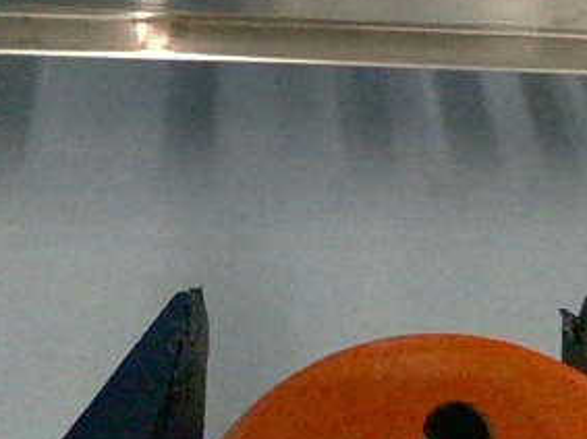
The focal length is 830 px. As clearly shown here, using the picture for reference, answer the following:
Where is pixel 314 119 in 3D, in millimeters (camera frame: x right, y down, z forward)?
(19, -98, 797)

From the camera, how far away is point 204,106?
78.6 centimetres

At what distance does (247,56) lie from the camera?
1.424ft

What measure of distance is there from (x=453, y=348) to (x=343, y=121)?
29.06 inches

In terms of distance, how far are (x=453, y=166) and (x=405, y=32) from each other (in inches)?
14.65

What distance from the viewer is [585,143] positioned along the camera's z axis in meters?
0.84

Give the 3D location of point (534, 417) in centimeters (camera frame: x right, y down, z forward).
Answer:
(2.0, 1.7, 7.3)

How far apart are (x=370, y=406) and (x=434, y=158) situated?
2.436ft

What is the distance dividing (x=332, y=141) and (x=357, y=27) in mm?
357

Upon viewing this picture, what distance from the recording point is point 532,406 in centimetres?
7.3

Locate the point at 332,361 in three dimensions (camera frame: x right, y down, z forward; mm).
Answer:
(3, 12, 73)

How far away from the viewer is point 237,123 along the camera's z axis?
78.0 cm

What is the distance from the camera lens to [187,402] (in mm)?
78

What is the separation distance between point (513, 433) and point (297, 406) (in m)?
0.02

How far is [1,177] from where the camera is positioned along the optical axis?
2.335 ft

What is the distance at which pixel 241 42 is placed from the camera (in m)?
0.43

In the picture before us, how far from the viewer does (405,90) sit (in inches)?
33.14
